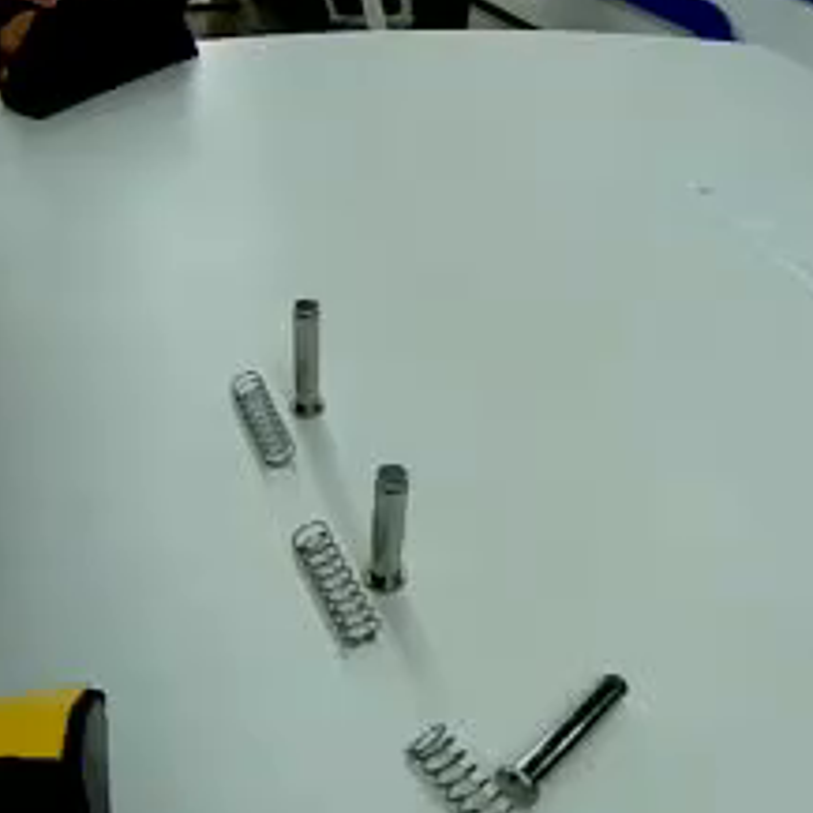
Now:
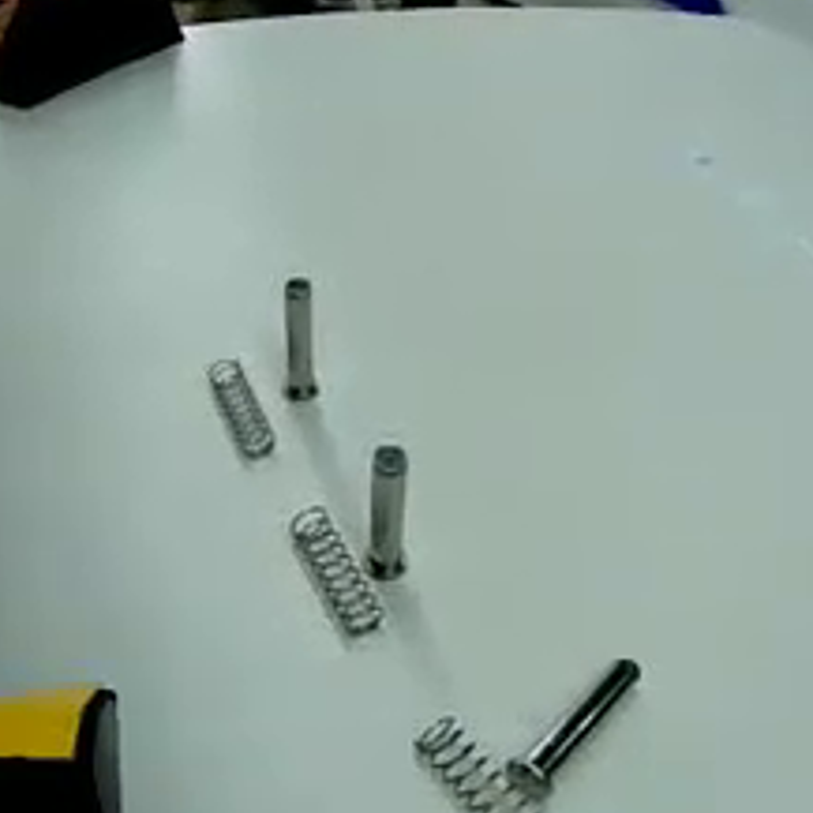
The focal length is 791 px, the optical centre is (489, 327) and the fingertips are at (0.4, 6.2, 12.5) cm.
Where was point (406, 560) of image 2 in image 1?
[404, 574]
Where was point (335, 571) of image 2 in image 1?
[334, 582]
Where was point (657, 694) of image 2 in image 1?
[644, 708]
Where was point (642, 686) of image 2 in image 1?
[629, 700]
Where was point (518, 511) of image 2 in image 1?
[515, 527]
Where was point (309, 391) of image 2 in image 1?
[314, 408]
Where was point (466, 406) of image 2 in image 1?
[464, 420]
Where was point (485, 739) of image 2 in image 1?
[475, 748]
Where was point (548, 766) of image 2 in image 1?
[536, 774]
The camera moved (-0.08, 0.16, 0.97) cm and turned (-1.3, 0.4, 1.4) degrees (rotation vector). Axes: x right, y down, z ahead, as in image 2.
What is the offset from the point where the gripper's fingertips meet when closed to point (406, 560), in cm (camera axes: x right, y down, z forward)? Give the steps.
Match in image 1: (404, 574)
Lens distortion: small
With the camera's turn undone = (404, 574) rotated by (1.3, -0.4, -1.4) degrees = (405, 557)
Shift in y = 557 − 560 = -3 px, too small to triangulate
Depth ≈ 28.4 cm
Right of the camera ≈ -3.1 cm
Down from the camera ≈ 8.7 cm
From the fingertips = (right, down, depth) − fingertips = (-3.1, 8.7, 28.4) − (0.4, 6.2, 12.5) = (-3.5, 2.5, 15.9) cm
Between the fingers? no
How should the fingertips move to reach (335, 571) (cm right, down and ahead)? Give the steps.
Match in image 1: (334, 582)
Lens distortion: small
With the camera's turn undone = (334, 582) rotated by (1.3, -0.4, -1.4) degrees = (335, 566)
Shift in y = 566 − 571 = -5 px, too small to triangulate
Depth ≈ 27.1 cm
Right of the camera ≈ -5.5 cm
Down from the camera ≈ 8.8 cm
From the fingertips = (right, down, depth) − fingertips = (-5.5, 8.8, 27.1) − (0.4, 6.2, 12.5) = (-5.9, 2.6, 14.6) cm
Between the fingers? no
